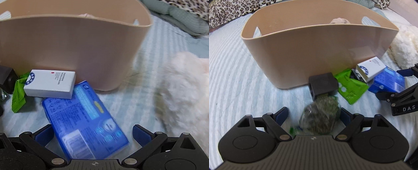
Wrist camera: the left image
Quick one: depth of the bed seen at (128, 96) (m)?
roughly 0.19 m
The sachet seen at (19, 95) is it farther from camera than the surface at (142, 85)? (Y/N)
N
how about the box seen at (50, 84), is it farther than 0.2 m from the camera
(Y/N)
N
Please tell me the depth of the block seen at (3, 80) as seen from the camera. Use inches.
roughly 5 in
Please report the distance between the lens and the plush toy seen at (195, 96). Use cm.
roughly 12 cm
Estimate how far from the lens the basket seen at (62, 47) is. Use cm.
roughly 12 cm
